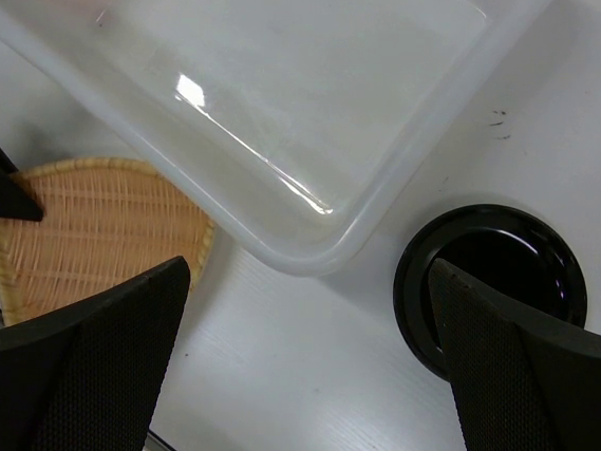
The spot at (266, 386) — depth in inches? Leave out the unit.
14.5
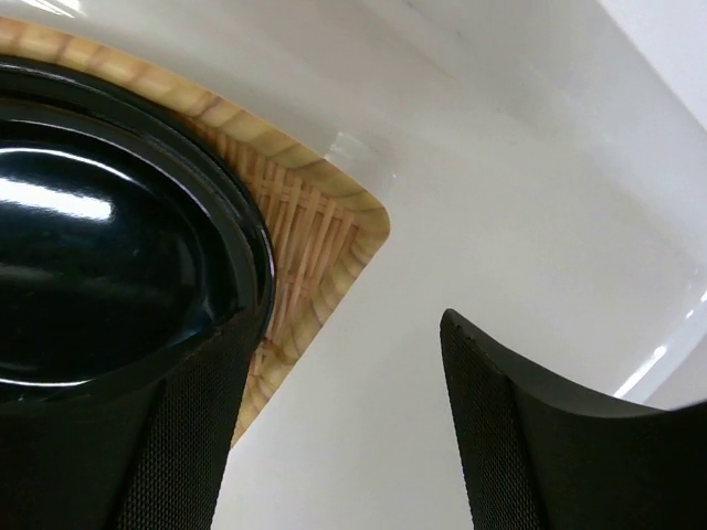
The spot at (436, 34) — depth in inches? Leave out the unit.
6.9
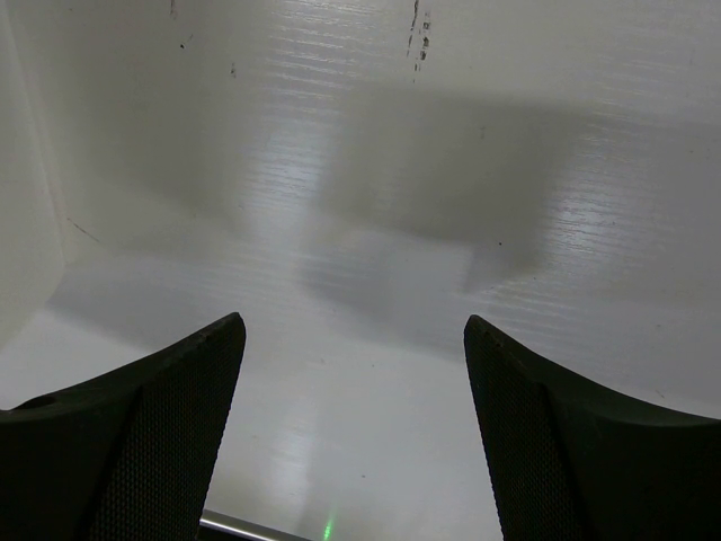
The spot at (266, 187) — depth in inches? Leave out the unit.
6.0
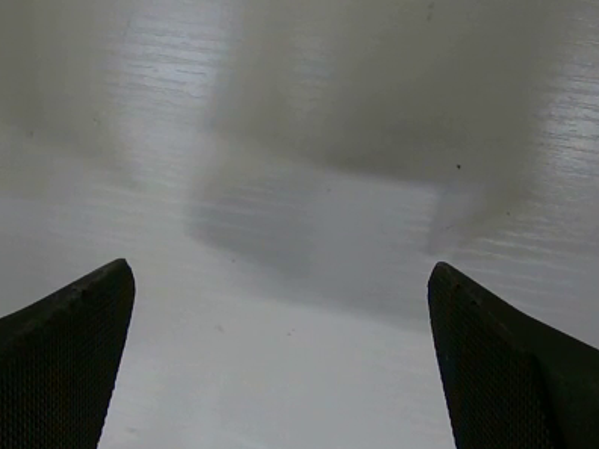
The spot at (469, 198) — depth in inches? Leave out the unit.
5.7
